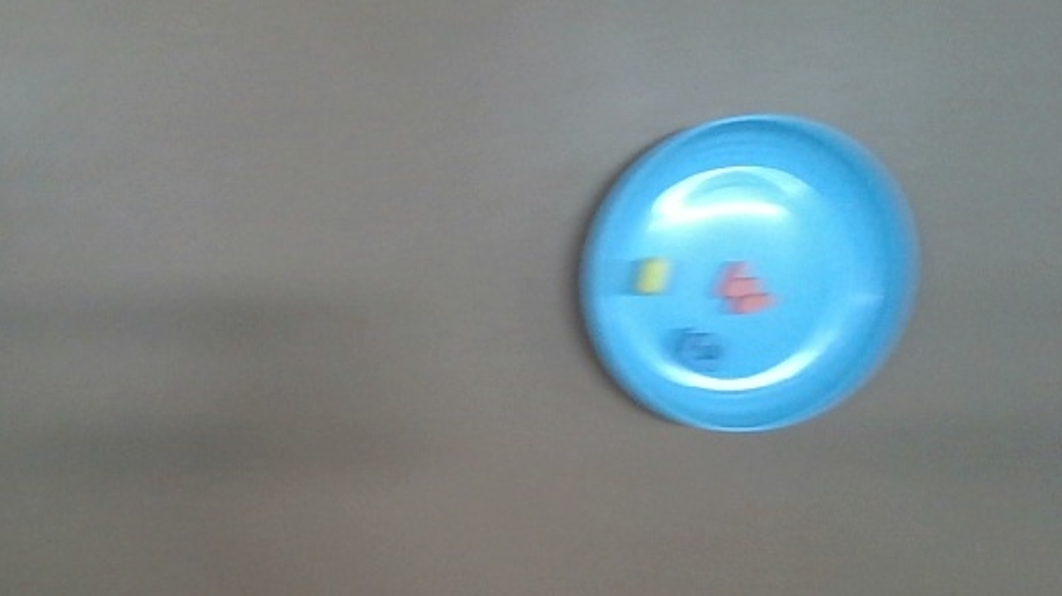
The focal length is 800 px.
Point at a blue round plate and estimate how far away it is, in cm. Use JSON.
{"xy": [750, 274], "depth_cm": 50.9}
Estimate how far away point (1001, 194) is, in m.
0.502
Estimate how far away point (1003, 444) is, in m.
0.529
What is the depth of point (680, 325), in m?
0.515
